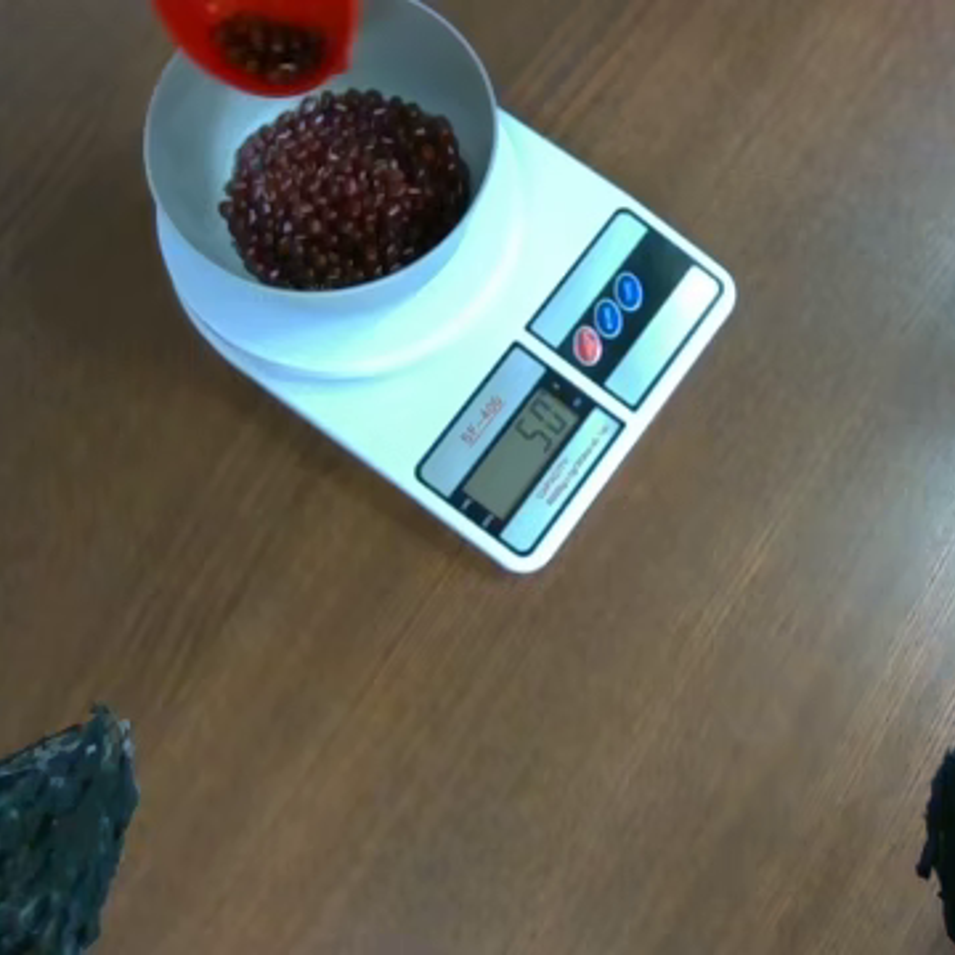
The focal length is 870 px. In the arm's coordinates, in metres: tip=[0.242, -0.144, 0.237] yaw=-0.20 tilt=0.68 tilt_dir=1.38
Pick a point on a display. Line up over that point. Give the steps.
Display: at (545, 423)
Where the gripper would land: (547, 704)
Error right in the picture ≈ -0.002 m
Error up in the picture ≈ 0.109 m
Picture right, in the arm's axes = (cos(yaw), sin(yaw)) = (cos(-0.20), sin(-0.20)) = (0.980, -0.199)
Picture up, in the arm's axes = (-sin(yaw), cos(yaw)) = (0.199, 0.980)
Move = error right × picture right + error up × picture up = -0.002 × (0.980, -0.199) + 0.109 × (0.199, 0.980) = (0.020, 0.107) m
Target = tip + move = (0.242, -0.144) + (0.020, 0.107) = (0.262, -0.037) m
Distance to move = √(0.020² + 0.107²) = 0.109 m
Lined up before moving (within 0.02 m)? 0.109 ≥ 0.02, so no
